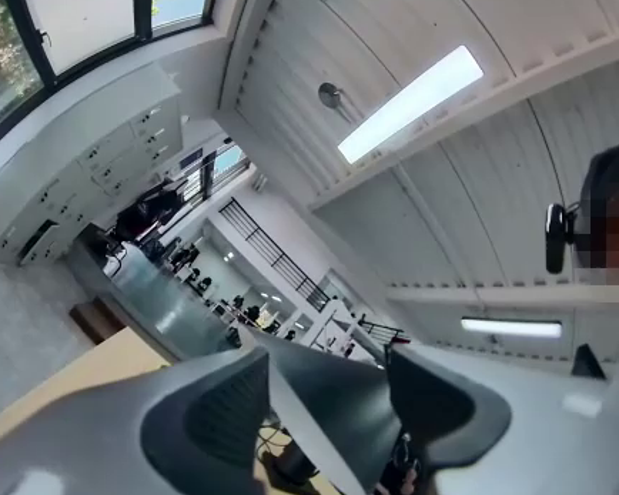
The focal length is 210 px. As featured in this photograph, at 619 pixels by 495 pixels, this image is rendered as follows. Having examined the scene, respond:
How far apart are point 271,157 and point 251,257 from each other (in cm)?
256.1

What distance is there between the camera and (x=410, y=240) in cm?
236.9

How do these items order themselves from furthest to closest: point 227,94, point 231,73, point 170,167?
point 170,167 > point 227,94 > point 231,73

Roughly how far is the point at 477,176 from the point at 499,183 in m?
0.19

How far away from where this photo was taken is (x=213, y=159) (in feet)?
13.80

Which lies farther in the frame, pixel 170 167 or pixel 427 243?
pixel 170 167

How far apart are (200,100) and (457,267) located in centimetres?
356.9

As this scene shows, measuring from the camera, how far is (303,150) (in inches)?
96.45

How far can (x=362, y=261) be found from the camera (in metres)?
3.29

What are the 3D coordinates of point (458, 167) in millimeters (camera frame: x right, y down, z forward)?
(1173, -635, 1412)

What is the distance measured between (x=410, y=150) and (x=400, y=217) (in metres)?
0.91

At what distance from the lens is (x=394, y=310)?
11.338 feet

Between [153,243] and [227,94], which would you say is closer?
[227,94]

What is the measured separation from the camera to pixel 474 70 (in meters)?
0.70

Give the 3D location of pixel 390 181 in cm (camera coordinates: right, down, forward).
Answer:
(78.8, -64.9, 196.9)

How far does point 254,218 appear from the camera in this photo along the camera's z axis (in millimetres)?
4788

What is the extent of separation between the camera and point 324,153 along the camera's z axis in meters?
2.27

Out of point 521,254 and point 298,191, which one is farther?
point 298,191

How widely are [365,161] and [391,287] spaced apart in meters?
2.19

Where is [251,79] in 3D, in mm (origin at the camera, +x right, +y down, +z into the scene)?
(-707, -1953, 2092)

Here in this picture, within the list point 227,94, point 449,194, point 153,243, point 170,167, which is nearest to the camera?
point 449,194

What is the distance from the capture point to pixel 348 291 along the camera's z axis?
5.12m

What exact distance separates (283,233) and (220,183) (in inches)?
81.34
